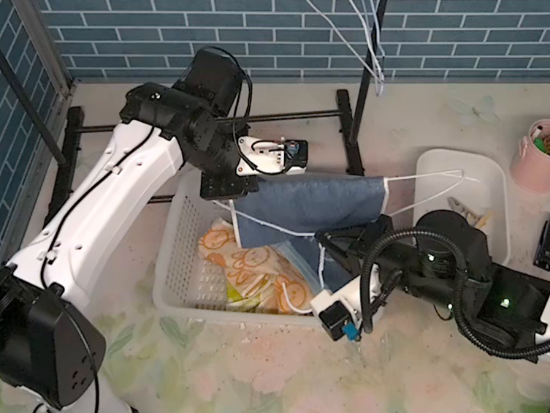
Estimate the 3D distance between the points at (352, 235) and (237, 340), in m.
0.312
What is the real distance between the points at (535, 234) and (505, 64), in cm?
42.9
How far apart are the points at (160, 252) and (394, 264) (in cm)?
40.3
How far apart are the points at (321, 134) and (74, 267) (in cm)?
73.4
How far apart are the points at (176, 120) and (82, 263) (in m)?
0.161
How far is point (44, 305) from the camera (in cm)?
42.2
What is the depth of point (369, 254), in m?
0.627
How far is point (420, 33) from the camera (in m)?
1.165
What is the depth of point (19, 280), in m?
0.439
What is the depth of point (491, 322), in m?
0.556
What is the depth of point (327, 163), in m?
1.100
